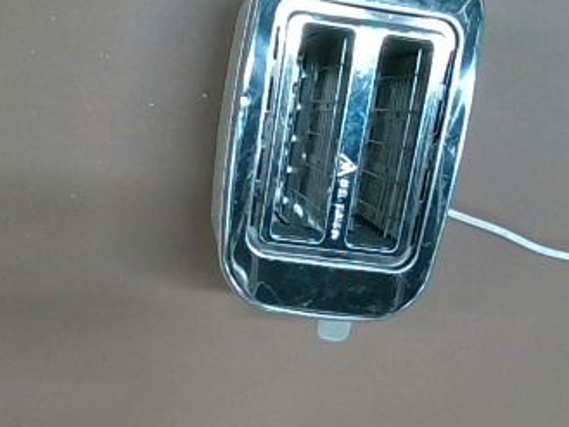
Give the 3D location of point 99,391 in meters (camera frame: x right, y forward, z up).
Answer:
(-0.185, 0.642, -0.177)

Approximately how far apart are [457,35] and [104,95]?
0.308 metres

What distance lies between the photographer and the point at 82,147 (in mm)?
603

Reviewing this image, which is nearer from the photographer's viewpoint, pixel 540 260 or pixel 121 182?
pixel 121 182

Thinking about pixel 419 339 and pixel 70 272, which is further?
pixel 419 339

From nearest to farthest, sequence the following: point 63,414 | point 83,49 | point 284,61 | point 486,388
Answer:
1. point 284,61
2. point 83,49
3. point 63,414
4. point 486,388

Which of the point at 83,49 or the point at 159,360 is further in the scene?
the point at 159,360

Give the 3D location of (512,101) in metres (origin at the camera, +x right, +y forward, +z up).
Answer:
(0.209, 0.651, 0.102)

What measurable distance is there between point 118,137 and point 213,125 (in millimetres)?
87

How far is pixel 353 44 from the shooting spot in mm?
447

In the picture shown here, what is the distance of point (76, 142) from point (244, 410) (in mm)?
310

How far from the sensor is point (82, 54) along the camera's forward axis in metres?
0.591

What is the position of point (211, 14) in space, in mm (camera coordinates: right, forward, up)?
(-65, 602, 172)

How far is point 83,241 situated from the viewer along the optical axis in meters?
0.616

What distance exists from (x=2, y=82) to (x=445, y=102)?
14.85 inches

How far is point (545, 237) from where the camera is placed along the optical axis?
67.7cm

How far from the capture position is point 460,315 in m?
0.679

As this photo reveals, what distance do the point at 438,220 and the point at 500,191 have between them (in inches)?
8.48

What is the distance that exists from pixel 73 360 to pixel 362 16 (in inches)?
16.38

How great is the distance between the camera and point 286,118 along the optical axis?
0.445 m

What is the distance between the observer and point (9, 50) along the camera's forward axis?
0.582 m

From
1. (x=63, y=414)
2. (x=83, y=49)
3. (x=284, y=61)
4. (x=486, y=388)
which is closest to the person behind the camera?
(x=284, y=61)

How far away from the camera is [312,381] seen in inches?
26.38
